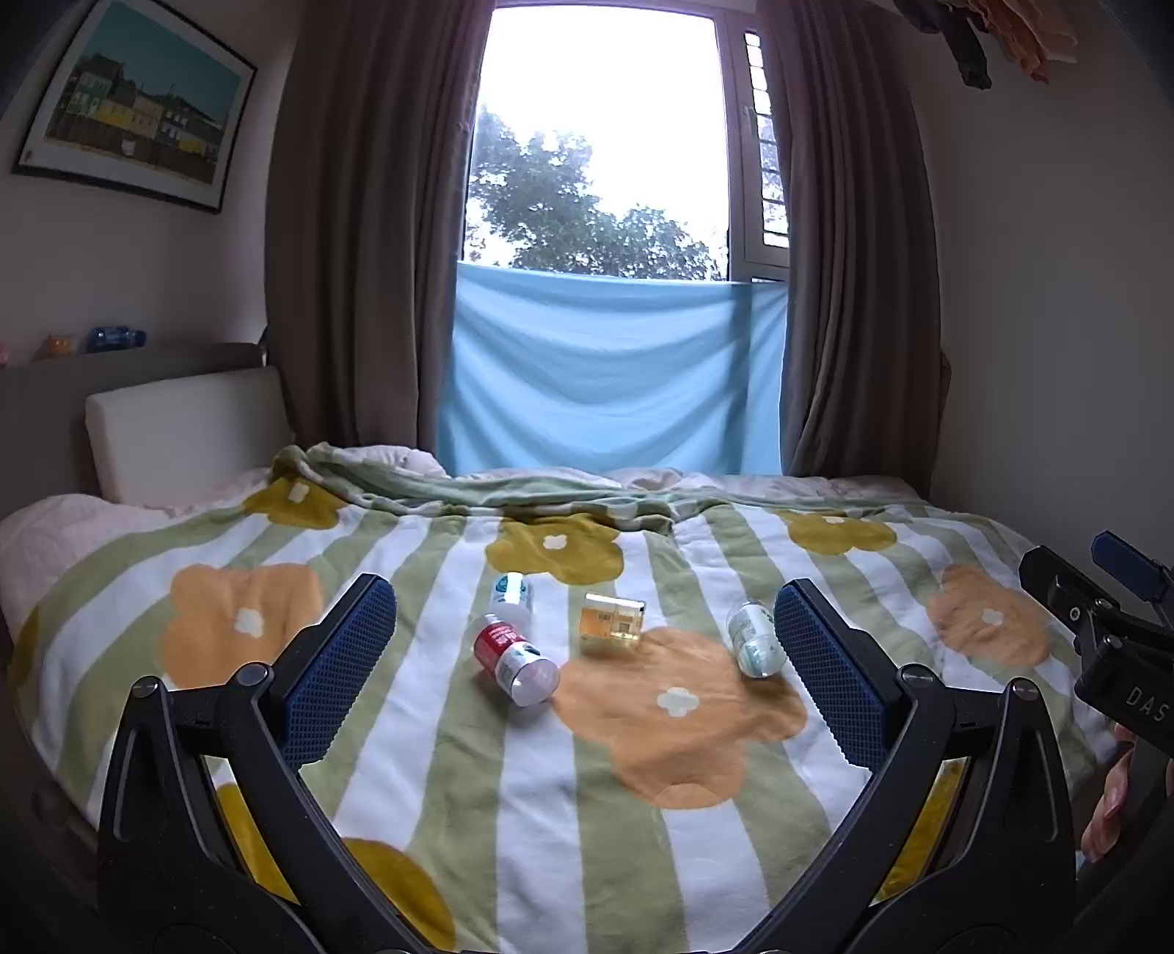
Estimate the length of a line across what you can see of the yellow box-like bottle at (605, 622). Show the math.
Actual size ≈ 7.9 cm
Edges: (580, 618), (641, 628)
Size in the image = √((641 - 580)² + (628 - 618)²) = 62 px
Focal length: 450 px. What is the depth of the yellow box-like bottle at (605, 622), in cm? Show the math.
Depth = focal length · actual size / size in the image = 450 · 7.9 / 62 = 57.3 cm
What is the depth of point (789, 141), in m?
1.06
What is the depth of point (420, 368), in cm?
117.3
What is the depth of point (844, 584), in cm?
63.9
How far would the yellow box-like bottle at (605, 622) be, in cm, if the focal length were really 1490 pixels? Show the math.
Depth = focal length · actual size / size in the image = 1490 · 7.9 / 62 = 189.9 cm
